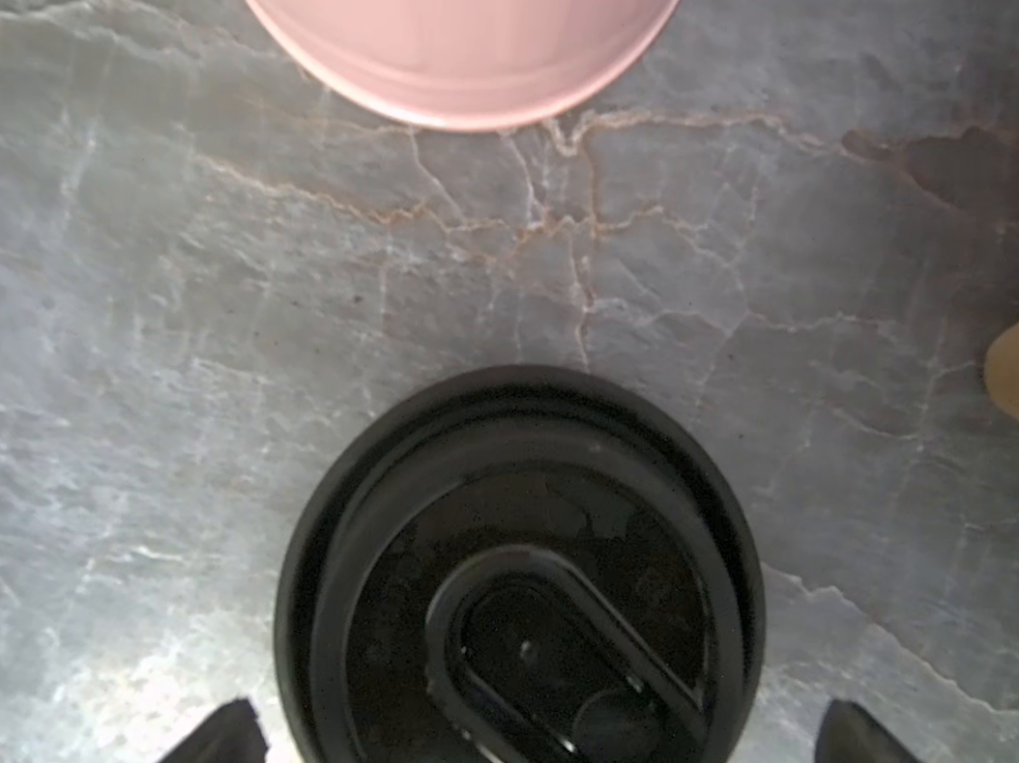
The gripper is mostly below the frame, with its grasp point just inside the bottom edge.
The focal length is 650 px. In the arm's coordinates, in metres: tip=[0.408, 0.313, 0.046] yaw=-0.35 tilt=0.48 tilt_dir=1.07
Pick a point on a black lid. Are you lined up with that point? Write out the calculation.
Black lid: pixel (516, 629)
Where the gripper would land: (523, 693)
Gap right in the picture ≈ -0.001 m
Gap up in the picture ≈ 0.009 m
Picture right, in the arm's axes = (cos(yaw), sin(yaw)) = (cos(-0.35), sin(-0.35)) = (0.939, -0.343)
Picture up, in the arm's axes = (-sin(yaw), cos(yaw)) = (0.343, 0.939)
Move = gap right * picture right + gap up * picture up = -0.001 * (0.939, -0.343) + 0.009 * (0.343, 0.939) = (0.002, 0.009) m
Goal = tip + move = (0.408, 0.313) + (0.002, 0.009) = (0.410, 0.322) m
Length of the move = sqrt(0.002^2 + 0.009^2) = 0.009 m
Lined up (within 0.02 m)? 0.009 < 0.02, so yes
